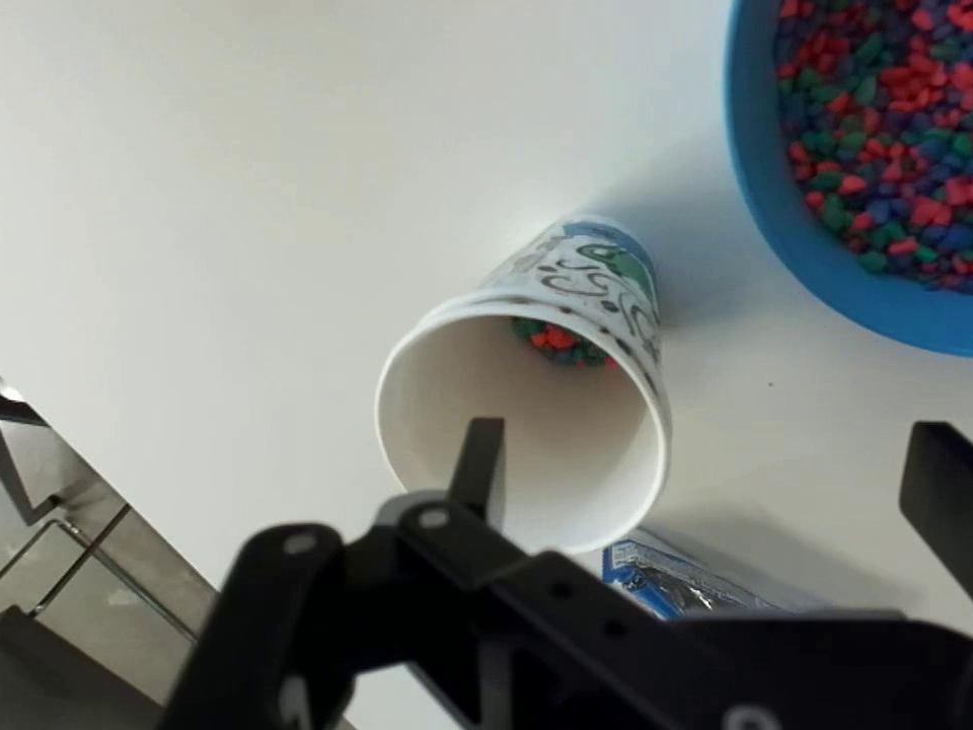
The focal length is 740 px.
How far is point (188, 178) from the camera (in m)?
0.337
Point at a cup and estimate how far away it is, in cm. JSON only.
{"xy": [590, 427], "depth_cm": 28.2}
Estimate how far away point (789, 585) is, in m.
0.384
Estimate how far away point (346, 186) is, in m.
0.323
